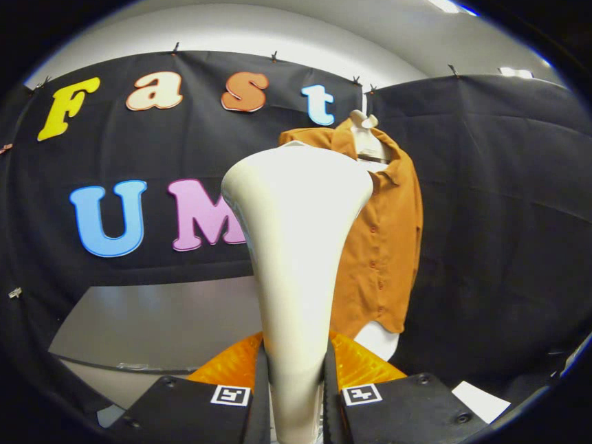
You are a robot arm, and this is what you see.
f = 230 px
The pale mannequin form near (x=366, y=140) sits 49.7 centimetres from the camera.
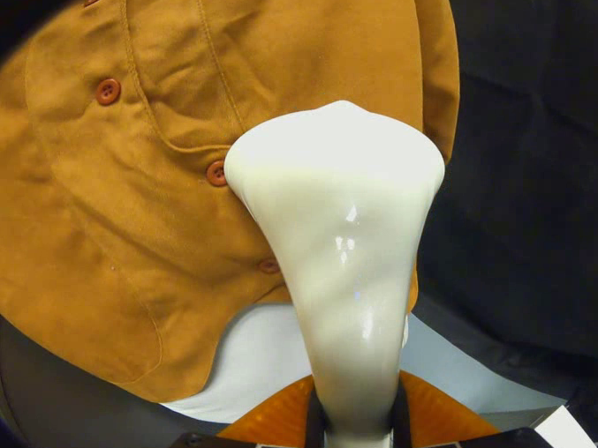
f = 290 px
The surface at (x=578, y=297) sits 40.3 centimetres from the camera.
